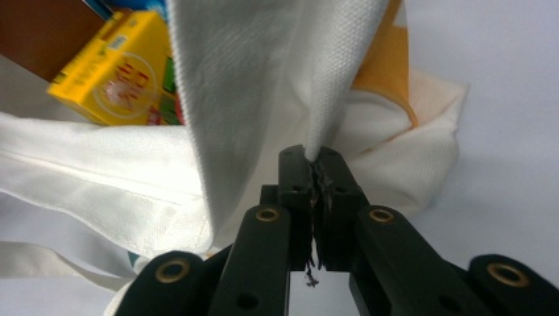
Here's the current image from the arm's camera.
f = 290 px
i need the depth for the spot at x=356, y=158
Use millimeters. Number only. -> 169
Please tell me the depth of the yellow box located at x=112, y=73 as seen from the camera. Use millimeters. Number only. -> 144
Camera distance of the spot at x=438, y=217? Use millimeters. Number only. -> 156
